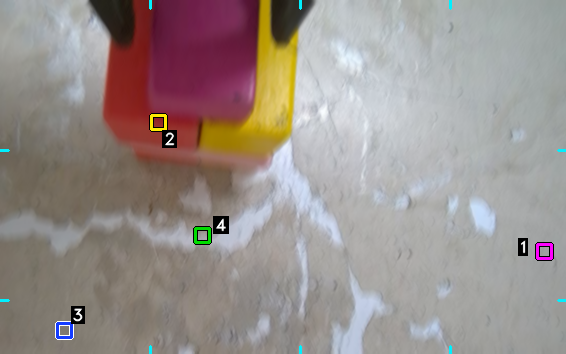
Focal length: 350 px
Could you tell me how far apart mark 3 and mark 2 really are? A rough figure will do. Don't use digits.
eleven centimetres
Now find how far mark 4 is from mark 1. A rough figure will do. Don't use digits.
seventeen centimetres
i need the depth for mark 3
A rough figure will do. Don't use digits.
fourteen centimetres
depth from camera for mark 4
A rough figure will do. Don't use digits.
sixteen centimetres
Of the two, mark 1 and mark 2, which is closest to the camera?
mark 2
